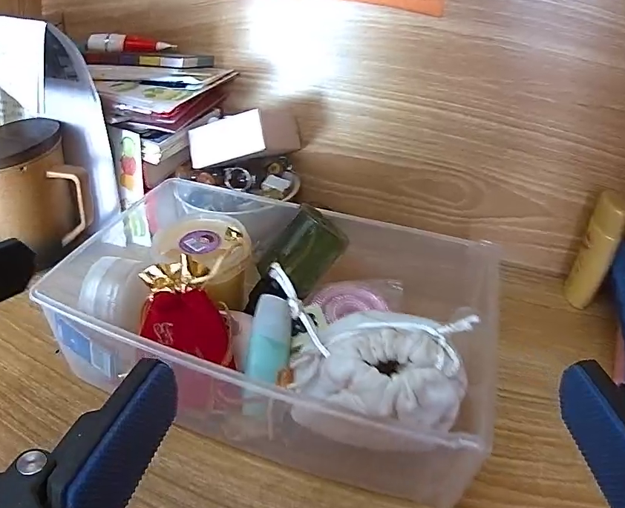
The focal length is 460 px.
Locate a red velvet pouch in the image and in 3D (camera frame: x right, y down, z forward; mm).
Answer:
(188,324), at (-66, 37, 236)

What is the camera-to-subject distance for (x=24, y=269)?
13.4 cm

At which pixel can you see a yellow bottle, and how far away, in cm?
(597,249), 31.7 cm

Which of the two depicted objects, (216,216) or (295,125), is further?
(295,125)

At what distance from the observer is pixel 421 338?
0.616 ft

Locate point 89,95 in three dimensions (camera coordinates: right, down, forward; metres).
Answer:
(-0.177, -0.120, 0.312)

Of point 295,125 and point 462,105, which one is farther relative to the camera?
point 295,125

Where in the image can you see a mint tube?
(270, 346)

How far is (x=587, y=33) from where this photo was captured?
0.278 m

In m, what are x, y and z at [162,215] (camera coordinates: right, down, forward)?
(-0.119, -0.029, 0.350)

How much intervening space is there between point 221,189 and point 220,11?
17.9 centimetres

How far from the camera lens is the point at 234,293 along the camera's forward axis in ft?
0.900

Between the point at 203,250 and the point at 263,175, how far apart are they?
0.122 meters

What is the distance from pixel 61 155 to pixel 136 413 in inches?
13.05

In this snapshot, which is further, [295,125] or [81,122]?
[295,125]

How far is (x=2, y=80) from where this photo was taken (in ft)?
1.044

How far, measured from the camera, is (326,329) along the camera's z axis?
215 millimetres

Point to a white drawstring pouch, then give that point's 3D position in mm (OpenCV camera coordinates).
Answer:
(389, 376), at (31, 51, 186)

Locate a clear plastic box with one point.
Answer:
(374,457)

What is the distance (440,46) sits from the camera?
33.1 cm

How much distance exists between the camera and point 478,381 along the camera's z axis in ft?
0.640

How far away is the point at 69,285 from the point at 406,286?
0.230m
